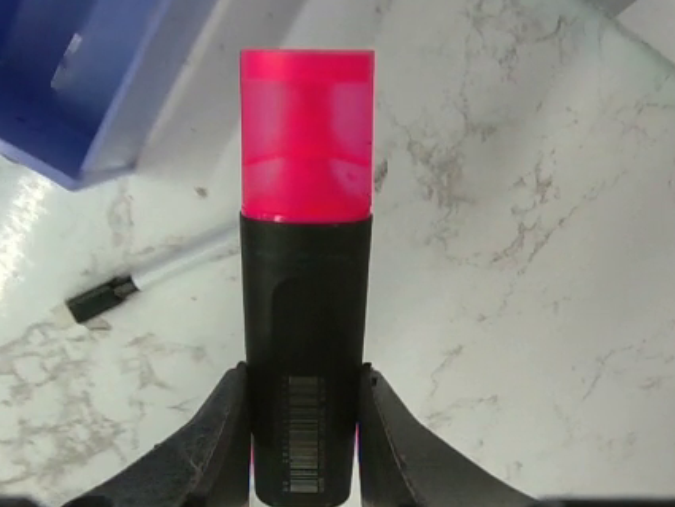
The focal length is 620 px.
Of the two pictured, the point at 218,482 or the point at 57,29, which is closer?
the point at 218,482

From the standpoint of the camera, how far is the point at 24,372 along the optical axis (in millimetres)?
295

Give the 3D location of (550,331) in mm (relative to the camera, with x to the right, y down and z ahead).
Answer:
(101, 37, 298)

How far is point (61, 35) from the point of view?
266 millimetres

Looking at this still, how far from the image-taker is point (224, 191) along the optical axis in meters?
0.283

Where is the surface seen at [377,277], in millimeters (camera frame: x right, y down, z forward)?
(18, 11, 291)

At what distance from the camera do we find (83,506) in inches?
2.73

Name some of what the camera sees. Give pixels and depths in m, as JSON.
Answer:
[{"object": "black-capped pen", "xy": [151, 277], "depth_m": 0.286}, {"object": "purple-blue bin", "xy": [48, 27], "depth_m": 0.265}]

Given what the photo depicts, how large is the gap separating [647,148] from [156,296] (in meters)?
0.233

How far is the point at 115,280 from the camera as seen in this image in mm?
284

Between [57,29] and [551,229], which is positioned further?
[551,229]

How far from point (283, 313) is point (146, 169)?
179 millimetres

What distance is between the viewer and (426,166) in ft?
0.928

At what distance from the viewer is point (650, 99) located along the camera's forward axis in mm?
280

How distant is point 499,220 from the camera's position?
11.34 inches

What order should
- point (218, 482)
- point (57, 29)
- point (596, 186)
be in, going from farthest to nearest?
point (596, 186), point (57, 29), point (218, 482)

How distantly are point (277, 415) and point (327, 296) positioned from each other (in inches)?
1.18

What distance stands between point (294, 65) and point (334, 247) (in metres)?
0.034
